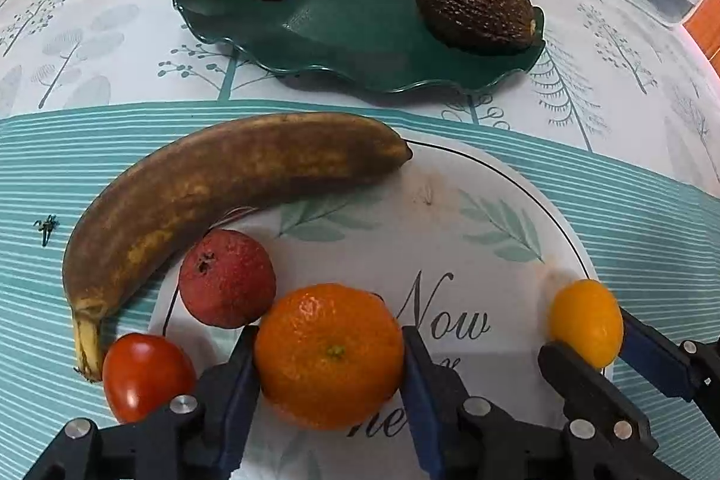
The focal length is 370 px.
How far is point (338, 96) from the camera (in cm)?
16.9
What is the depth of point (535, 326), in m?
0.134
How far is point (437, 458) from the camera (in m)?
0.066
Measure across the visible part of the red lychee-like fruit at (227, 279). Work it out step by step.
Actual size ≈ 3.2 cm
Endpoints: (188, 311), (265, 250)
Size in pixels = √((265 - 188)² + (311 - 250)²) = 98 px
